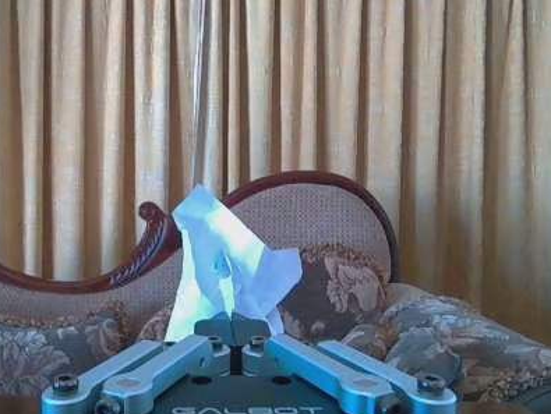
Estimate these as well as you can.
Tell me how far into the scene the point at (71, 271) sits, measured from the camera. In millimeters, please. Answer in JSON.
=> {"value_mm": 2201}
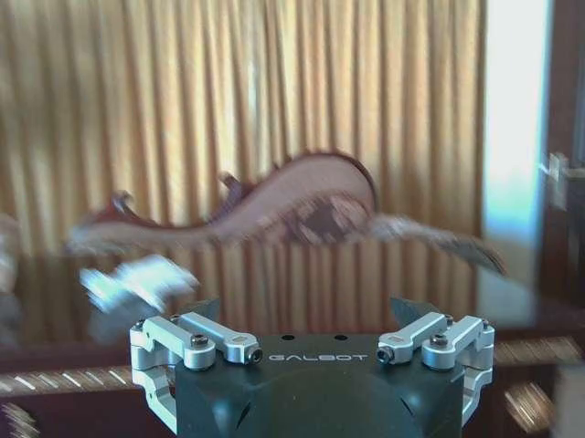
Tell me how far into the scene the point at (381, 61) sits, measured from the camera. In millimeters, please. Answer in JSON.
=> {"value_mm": 2448}
